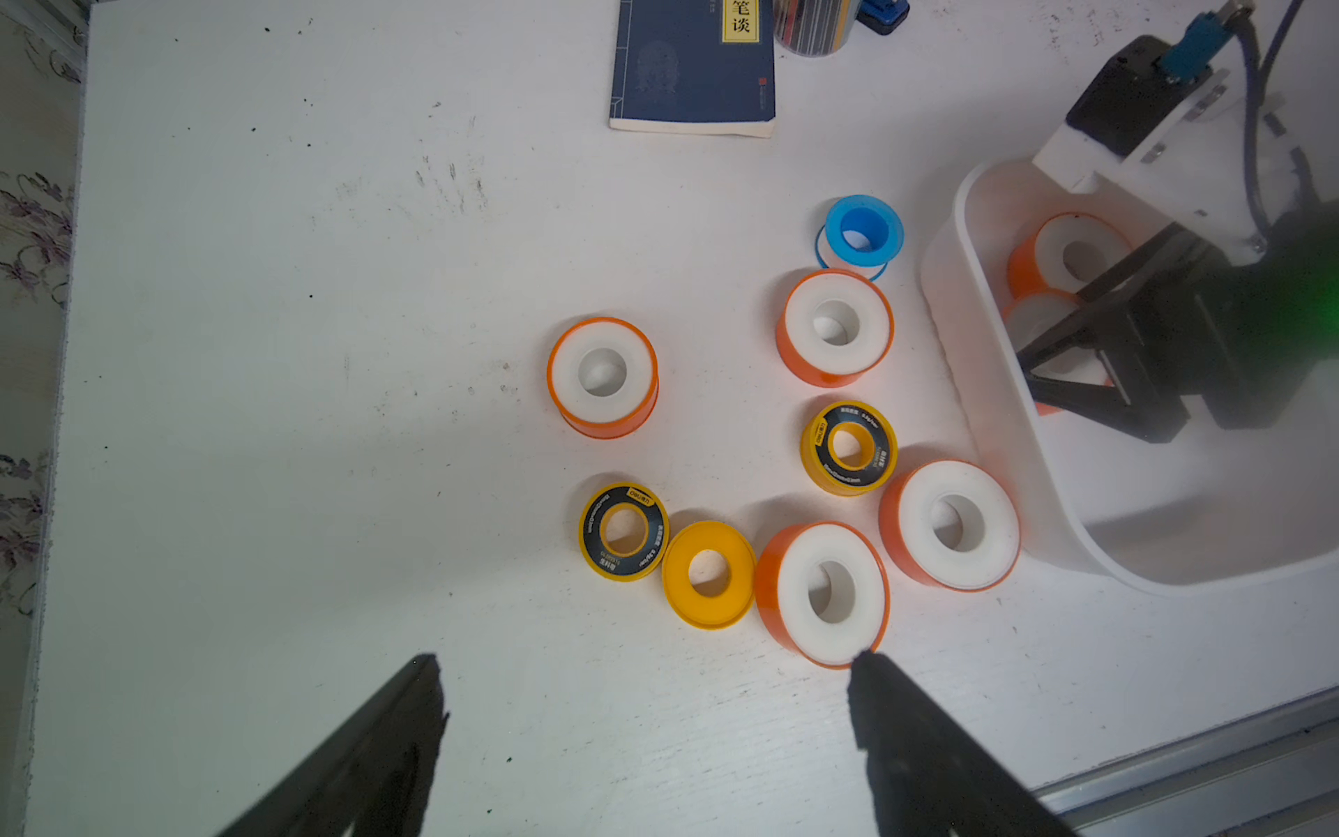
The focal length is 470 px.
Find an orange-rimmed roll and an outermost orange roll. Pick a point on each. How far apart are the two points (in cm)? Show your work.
Orange-rimmed roll: at (602, 358), depth ~ 30.6 cm
Outermost orange roll: at (839, 597), depth ~ 27.0 cm
Offset across the image ~ 19.3 cm
Depth offset = 30.6 - 27.0 = 3.6 cm
Distance = sqrt(offset across the image**2 + depth offset**2) = sqrt(19.3**2 + 3.6**2) = 19.6 cm
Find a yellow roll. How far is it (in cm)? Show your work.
Position in the image: (848, 478)
Opposite edges: (806, 470), (891, 428)
Apparent span = sqrt((891 - 806)**2 + (470 - 428)**2) = 95 px
True span ~ 5.9 cm
Depth = focal length * true span / apparent span = 470 * 5.9 / 95 = 29.2 cm
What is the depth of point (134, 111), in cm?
37.5
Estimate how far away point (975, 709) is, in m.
0.270
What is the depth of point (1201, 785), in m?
0.261
